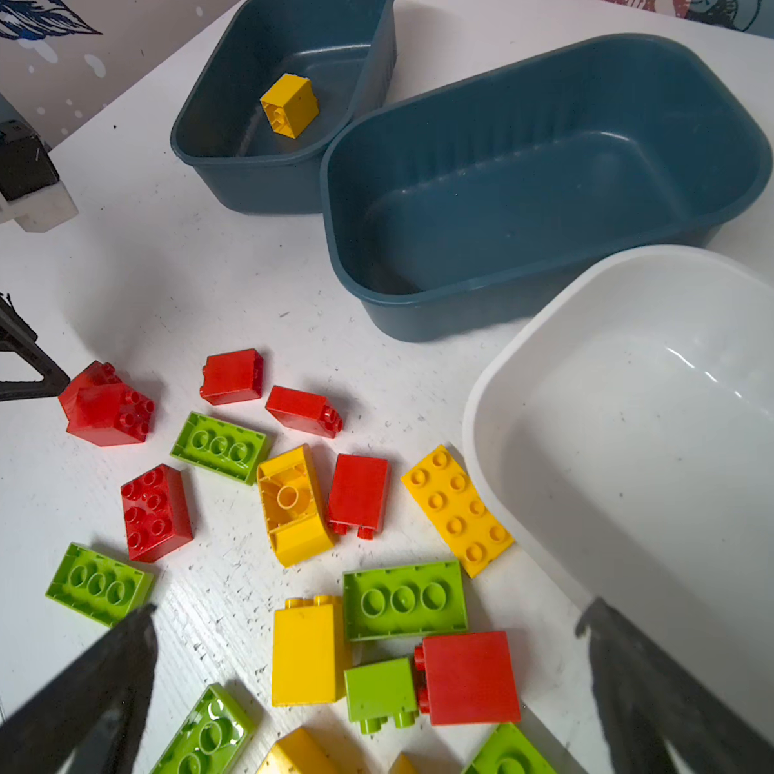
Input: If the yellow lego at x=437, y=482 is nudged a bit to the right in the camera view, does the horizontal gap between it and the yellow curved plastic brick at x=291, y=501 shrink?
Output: no
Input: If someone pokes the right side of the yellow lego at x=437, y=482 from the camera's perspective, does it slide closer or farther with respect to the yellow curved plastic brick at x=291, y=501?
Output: closer
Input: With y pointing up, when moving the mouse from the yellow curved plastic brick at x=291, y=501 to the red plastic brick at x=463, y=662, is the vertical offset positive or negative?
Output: negative
